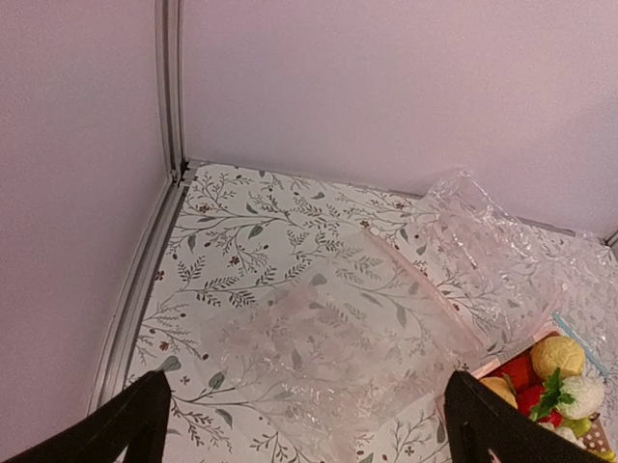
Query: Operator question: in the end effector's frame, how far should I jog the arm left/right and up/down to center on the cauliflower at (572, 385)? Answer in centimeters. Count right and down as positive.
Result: [29.8, 18.3]
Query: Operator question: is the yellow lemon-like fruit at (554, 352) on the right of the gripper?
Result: Yes
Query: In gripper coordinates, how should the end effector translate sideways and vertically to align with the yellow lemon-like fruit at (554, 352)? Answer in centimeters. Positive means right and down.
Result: [31.9, 19.5]
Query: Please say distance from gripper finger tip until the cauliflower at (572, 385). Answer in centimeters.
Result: 36.2
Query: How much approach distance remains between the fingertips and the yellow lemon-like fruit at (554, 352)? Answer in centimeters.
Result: 15.7
